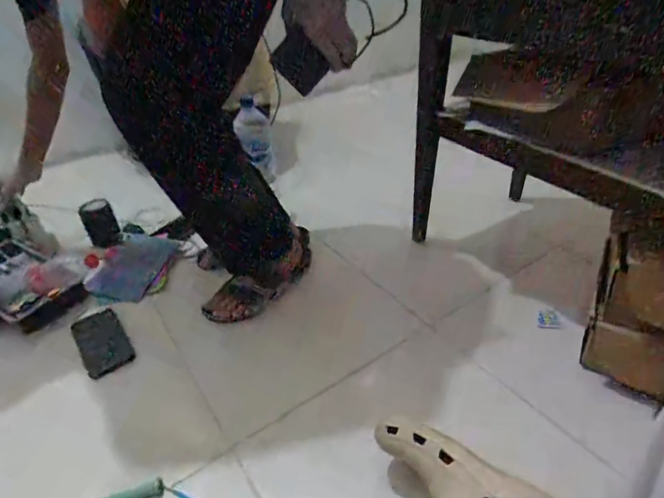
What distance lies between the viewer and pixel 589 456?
59.7 cm

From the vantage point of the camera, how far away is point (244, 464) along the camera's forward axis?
0.618m

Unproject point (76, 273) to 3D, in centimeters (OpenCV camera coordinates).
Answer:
(-58.3, 5.6, 100.2)

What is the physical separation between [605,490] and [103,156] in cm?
117.9

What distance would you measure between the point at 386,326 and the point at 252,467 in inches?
14.46

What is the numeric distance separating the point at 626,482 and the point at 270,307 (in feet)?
2.060

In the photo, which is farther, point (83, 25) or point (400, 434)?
point (83, 25)

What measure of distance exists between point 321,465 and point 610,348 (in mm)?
462

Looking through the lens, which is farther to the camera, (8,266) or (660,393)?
(8,266)

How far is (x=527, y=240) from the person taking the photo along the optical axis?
3.303ft

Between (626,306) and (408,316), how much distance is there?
34.9 cm

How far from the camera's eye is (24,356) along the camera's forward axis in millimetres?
854

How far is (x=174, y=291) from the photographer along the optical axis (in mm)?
946

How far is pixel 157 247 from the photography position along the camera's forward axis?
42.26 inches

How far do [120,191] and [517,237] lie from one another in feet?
3.248

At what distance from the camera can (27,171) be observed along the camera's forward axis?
1.080 meters

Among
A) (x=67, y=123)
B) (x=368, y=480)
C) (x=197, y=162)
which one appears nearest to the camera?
(x=368, y=480)

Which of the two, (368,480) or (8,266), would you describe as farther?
(8,266)

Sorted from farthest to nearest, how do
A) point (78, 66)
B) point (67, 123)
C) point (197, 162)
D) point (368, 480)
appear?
point (67, 123), point (78, 66), point (197, 162), point (368, 480)

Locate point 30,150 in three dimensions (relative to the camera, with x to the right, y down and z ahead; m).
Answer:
(-0.725, -0.237, 1.054)

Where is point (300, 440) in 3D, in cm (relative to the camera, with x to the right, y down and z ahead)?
(-4.6, 28.4, 65.0)

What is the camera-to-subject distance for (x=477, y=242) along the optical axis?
3.409 ft

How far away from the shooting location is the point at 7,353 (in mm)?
845
